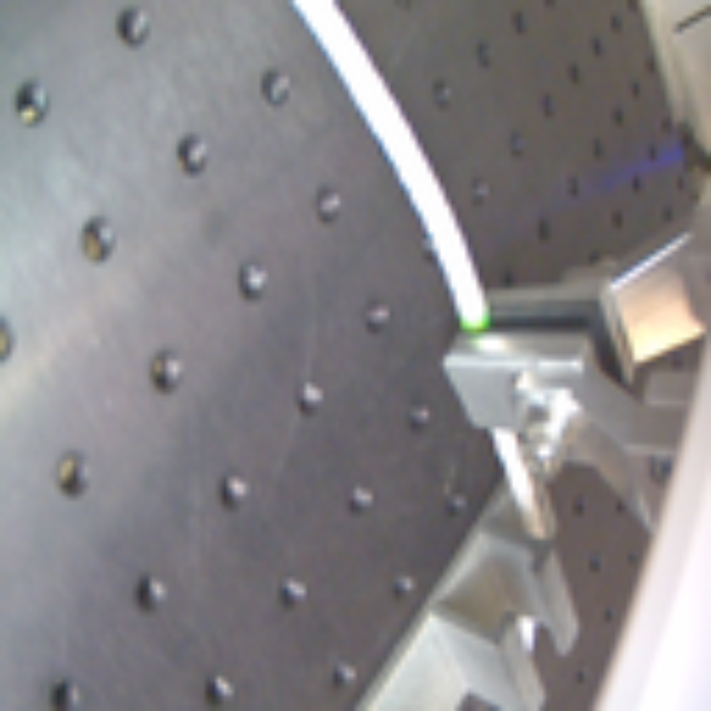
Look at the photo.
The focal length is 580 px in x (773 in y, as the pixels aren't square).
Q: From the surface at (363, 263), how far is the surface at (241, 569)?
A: 6.0 centimeters
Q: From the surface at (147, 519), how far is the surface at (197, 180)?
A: 5.1 centimeters
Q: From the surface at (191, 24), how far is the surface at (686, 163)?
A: 25.4 centimeters
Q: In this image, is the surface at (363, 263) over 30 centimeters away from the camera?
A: no
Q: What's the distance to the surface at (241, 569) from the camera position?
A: 11.9 centimeters
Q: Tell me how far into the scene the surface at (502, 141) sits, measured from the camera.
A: 16.9 centimeters
